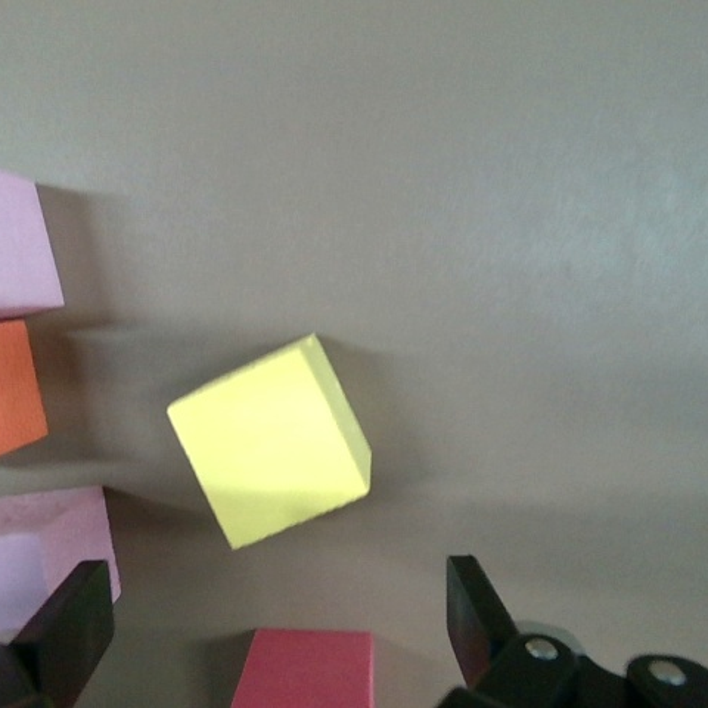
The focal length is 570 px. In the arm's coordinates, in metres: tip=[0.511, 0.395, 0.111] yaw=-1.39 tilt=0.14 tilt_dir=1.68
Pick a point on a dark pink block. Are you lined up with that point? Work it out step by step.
Dark pink block: pixel (295, 667)
Where the gripper would land: (308, 496)
Error right in the picture: about -0.012 m
Error up in the picture: about -0.091 m
Picture right, in the arm's axes = (cos(yaw), sin(yaw)) = (cos(-1.39), sin(-1.39)) = (0.180, -0.984)
Picture up, in the arm's axes = (-sin(yaw), cos(yaw)) = (0.984, 0.180)
Move = error right * picture right + error up * picture up = -0.012 * (0.180, -0.984) + (-0.091) * (0.984, 0.180) = (-0.092, -0.005) m
Goal = tip + move = (0.511, 0.395) + (-0.092, -0.005) = (0.419, 0.390) m
Distance to move = sqrt((-0.092)^2 + (-0.005)^2) = 0.092 m
Lined up (within 0.02 m)? 0.092 >= 0.02, so no
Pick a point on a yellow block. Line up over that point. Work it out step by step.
Yellow block: pixel (270, 434)
Where the gripper would land: (308, 496)
Error right in the picture: about -0.014 m
Error up in the picture: about 0.024 m
Picture right, in the arm's axes = (cos(yaw), sin(yaw)) = (cos(-1.39), sin(-1.39)) = (0.180, -0.984)
Picture up, in the arm's axes = (-sin(yaw), cos(yaw)) = (0.984, 0.180)
Move = error right * picture right + error up * picture up = -0.014 * (0.180, -0.984) + 0.024 * (0.984, 0.180) = (0.021, 0.018) m
Goal = tip + move = (0.511, 0.395) + (0.021, 0.018) = (0.532, 0.413) m
Distance to move = sqrt(0.021^2 + 0.018^2) = 0.028 m
Lined up already (within 0.02 m)? 0.028 >= 0.02, so no
